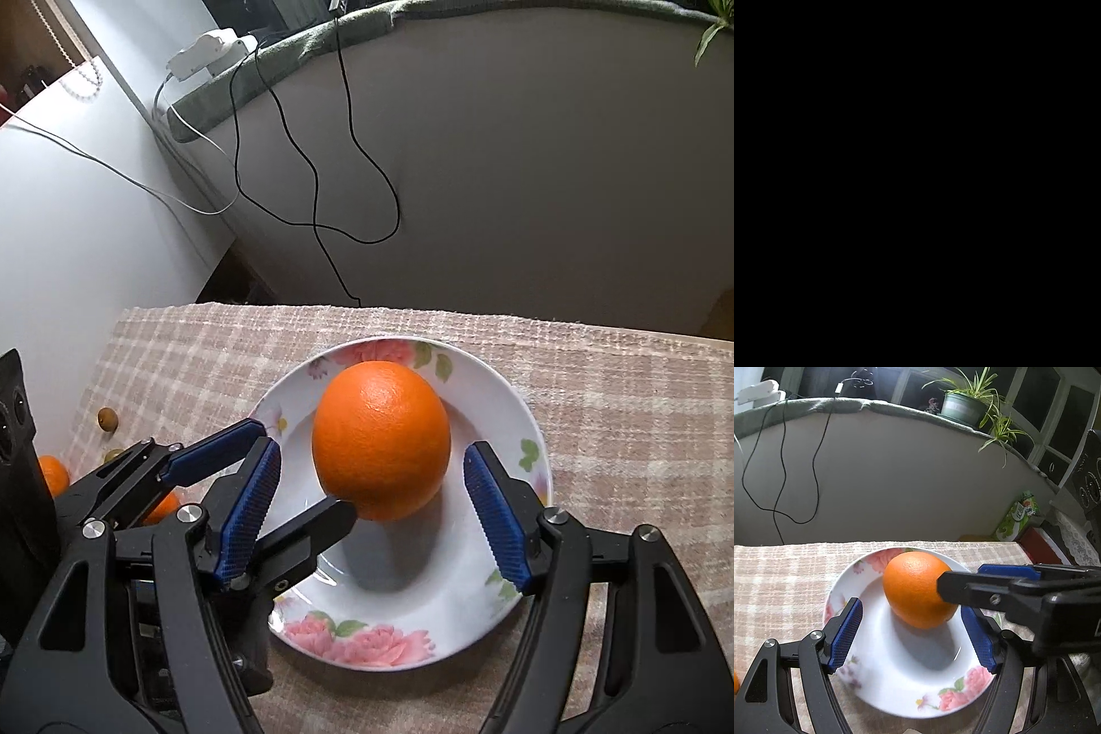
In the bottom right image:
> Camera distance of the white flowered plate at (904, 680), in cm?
The white flowered plate at (904, 680) sits about 12 centimeters away.
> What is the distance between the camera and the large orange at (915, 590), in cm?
It's 13 centimeters away.
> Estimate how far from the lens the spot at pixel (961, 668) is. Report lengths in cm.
It's 14 centimeters away.
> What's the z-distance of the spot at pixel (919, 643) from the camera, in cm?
16 centimeters from the camera.
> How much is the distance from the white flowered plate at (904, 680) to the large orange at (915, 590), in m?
approx 0.08 meters
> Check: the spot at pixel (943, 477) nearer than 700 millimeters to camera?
yep
